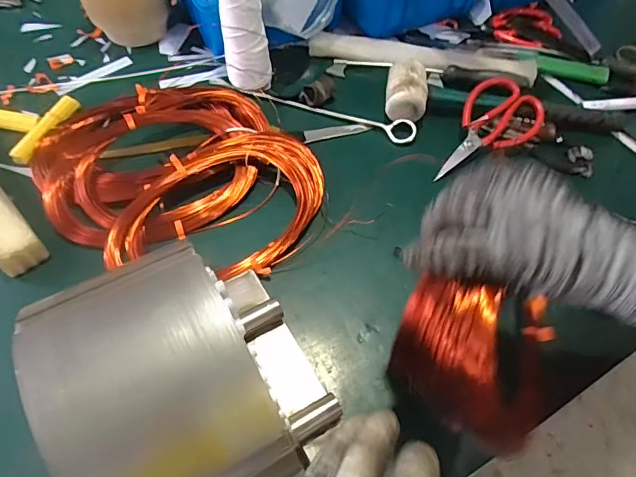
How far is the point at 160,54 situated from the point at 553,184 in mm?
526

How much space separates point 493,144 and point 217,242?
33.3cm

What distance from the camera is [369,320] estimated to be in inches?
16.09

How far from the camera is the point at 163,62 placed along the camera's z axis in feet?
1.95

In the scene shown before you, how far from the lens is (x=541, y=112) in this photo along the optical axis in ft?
1.68

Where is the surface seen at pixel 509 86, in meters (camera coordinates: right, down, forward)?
(0.226, -0.179, 0.525)

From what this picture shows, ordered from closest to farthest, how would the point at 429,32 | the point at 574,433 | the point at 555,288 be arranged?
the point at 555,288 < the point at 429,32 < the point at 574,433

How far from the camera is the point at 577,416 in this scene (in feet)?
3.40

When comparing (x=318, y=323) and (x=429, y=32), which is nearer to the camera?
(x=318, y=323)

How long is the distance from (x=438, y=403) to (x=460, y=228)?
0.11 m

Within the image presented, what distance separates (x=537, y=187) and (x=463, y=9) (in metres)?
0.48

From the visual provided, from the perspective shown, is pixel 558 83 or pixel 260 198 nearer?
pixel 260 198

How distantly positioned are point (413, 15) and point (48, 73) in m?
0.48

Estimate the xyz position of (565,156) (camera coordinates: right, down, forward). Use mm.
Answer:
(284, -94, 507)

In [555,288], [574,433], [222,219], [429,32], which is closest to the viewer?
[555,288]

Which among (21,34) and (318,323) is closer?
(318,323)

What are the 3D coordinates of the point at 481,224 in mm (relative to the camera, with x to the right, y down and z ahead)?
(96, -8, 259)

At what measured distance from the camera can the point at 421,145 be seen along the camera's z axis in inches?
20.80

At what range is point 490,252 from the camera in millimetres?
256

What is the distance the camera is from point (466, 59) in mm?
593

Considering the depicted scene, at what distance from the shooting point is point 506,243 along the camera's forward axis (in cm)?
25.2

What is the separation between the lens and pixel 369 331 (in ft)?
1.32

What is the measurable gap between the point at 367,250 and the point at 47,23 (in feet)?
1.78
